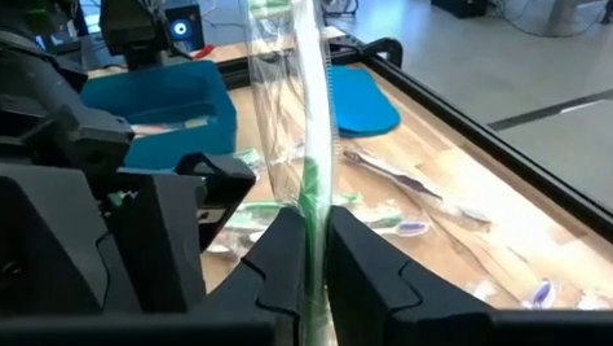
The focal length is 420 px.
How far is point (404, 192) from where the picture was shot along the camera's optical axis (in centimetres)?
47.6

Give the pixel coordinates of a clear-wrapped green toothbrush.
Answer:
[282,83]

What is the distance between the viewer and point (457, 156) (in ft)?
1.74

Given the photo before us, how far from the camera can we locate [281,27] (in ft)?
0.33

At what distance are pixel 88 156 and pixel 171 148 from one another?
34.1 cm

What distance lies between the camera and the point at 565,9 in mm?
2942

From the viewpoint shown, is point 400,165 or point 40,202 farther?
point 400,165

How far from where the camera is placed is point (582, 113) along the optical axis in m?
2.20

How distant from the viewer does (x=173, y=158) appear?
47.8cm

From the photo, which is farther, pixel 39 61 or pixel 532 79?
pixel 532 79

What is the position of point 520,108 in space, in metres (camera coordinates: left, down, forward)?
(-1.121, -0.341, 2.258)

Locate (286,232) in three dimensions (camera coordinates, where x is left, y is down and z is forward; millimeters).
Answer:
(4, 12, 89)

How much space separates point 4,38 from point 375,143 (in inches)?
17.79

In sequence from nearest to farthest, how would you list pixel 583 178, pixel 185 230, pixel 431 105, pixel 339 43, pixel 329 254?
1. pixel 329 254
2. pixel 185 230
3. pixel 431 105
4. pixel 339 43
5. pixel 583 178

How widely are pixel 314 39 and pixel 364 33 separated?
3.21 m

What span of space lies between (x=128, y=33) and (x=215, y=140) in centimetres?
20.2

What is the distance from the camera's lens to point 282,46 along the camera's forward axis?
0.326 feet

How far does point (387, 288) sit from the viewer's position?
66 mm
